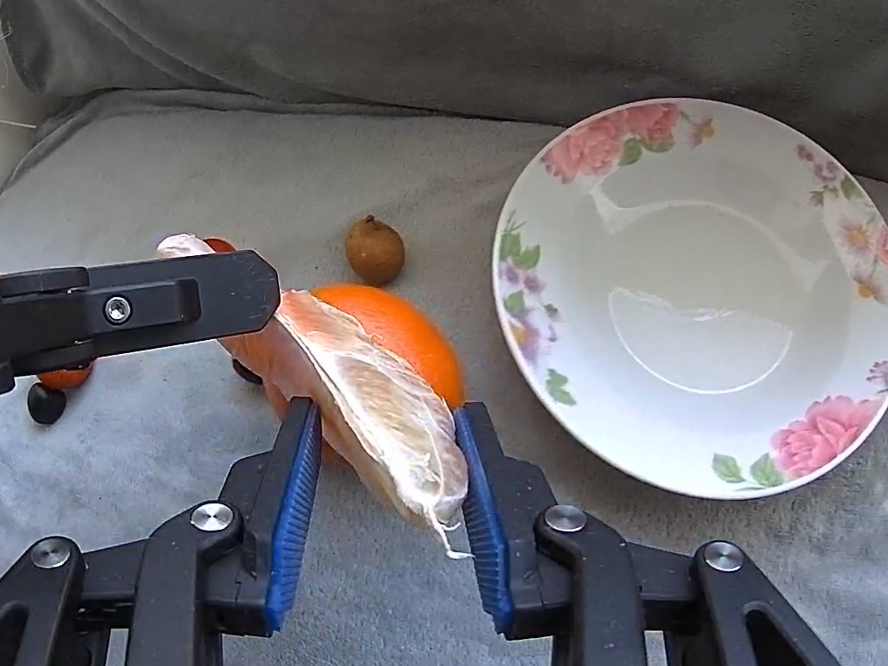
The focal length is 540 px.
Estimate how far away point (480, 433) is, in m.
0.104
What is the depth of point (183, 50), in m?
0.335
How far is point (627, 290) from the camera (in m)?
0.210
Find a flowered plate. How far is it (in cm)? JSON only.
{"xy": [700, 285], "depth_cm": 20.0}
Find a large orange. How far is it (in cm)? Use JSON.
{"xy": [394, 324], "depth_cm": 17.7}
